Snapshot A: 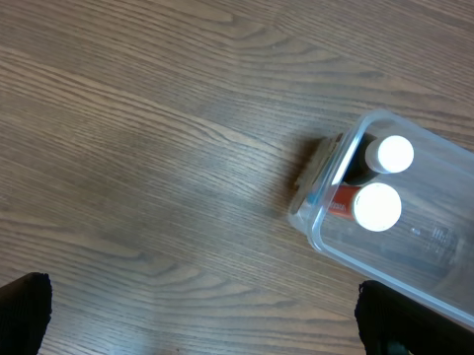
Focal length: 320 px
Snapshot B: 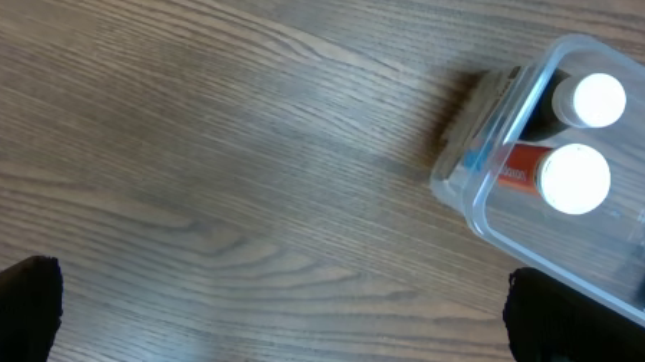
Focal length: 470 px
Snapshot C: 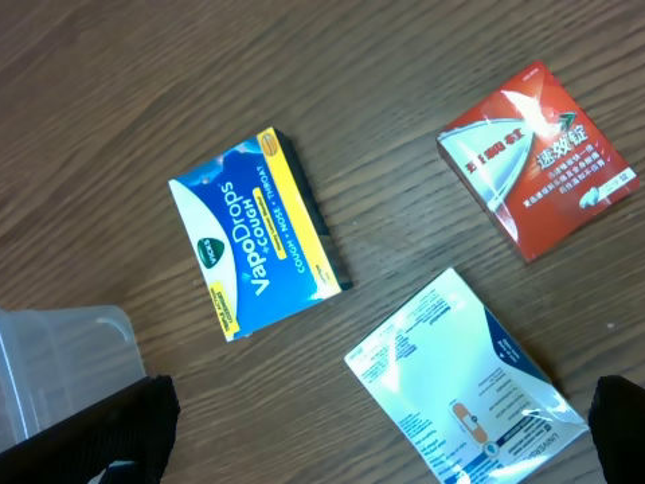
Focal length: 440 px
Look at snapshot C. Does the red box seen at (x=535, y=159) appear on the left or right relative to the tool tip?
right
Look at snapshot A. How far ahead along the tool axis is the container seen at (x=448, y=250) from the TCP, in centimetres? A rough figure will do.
23
